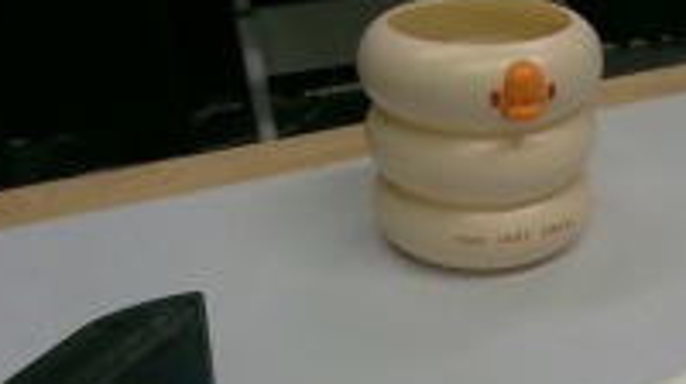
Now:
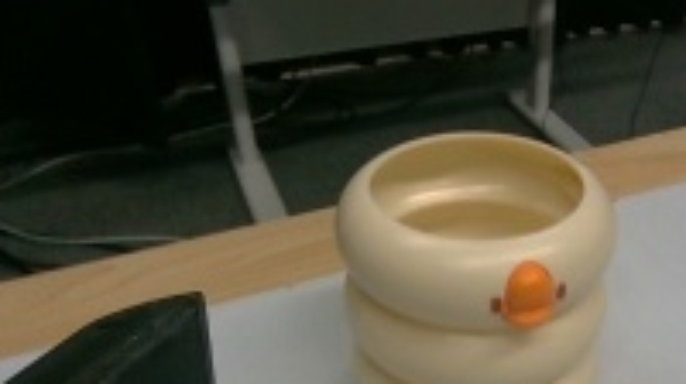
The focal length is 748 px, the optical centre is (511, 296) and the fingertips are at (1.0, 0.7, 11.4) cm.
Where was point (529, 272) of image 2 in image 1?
[523, 68]
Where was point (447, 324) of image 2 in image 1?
[454, 128]
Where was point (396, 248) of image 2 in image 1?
[409, 60]
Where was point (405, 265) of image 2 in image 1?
[417, 72]
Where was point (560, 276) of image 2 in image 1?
[550, 75]
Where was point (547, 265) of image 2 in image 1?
[538, 64]
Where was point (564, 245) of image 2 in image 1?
[553, 53]
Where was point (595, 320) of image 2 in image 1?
[586, 142]
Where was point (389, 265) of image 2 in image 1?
[403, 75]
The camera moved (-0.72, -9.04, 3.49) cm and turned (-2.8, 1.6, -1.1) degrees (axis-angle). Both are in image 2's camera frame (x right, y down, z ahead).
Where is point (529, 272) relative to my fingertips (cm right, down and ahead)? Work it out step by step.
Same point in image 1: (523, 68)
Lens distortion: small
With the camera's turn undone = (523, 68) rotated by (2.8, -1.6, 1.1) degrees = (507, 28)
Parallax in y = 28 - 272 = -244 px
Pixels from centre = 28 - 296 = -268 px
Depth = (focal length * move down - pixels from centre * move ahead) / parallax = (748 * (-9.04) - (-268) * 3.49) / (-244) = (-6761.92 - (-935.32)) / (-244) = -5826.6 / (-244) = 23.9 cm
Right of the camera = (x - centre x) * depth / focal length = (529 - 511) * 23.9 / 748 = 0.6 cm
Down from the camera = (y - centre y) * depth / focal length = (272 - 296) * 23.9 / 748 = -0.8 cm
Offset = (right, down, depth) - fingertips = (0.6, -0.8, 23.9) - (1.0, 0.7, 11.4) = (-0.4, -1.5, 12.5) cm
Is that point where the fingertips would close? no
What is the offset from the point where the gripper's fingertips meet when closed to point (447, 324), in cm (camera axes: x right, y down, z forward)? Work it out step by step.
Same point in image 1: (454, 128)
Lens distortion: small
With the camera's turn undone = (454, 128) rotated by (2.8, -1.6, 1.1) degrees = (436, 87)
Parallax in y = 87 - 324 = -237 px
Pixels from centre = 87 - 296 = -209 px
Depth = (focal length * move down - pixels from centre * move ahead) / parallax = (748 * (-9.04) - (-209) * 3.49) / (-237) = (-6761.92 - (-729.41)) / (-237) = -6032.51 / (-237) = 25.5 cm
Right of the camera = (x - centre x) * depth / focal length = (447 - 511) * 25.5 / 748 = -2.2 cm
Down from the camera = (y - centre y) * depth / focal length = (324 - 296) * 25.5 / 748 = 1.0 cm
Offset = (right, down, depth) - fingertips = (-2.2, 1.0, 25.5) - (1.0, 0.7, 11.4) = (-3.2, 0.3, 14.1) cm
Is that point where the fingertips would close? no
